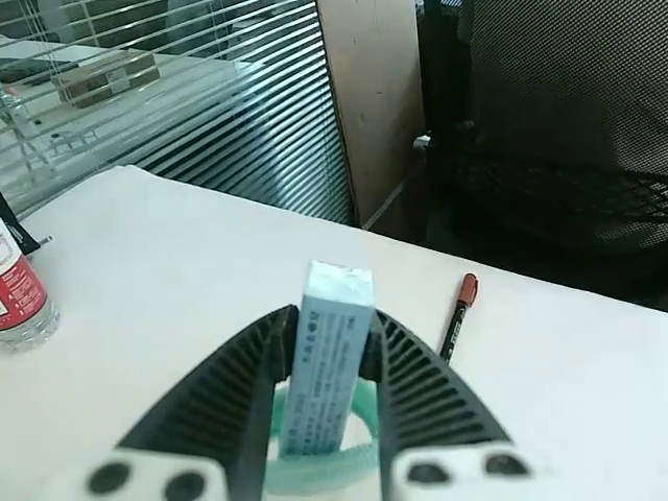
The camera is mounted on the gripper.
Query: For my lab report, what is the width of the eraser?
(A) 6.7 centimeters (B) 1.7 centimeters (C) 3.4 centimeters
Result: B
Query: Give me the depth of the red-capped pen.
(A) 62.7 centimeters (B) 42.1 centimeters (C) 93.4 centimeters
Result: B
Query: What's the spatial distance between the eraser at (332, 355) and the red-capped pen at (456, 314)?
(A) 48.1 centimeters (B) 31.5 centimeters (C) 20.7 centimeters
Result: B
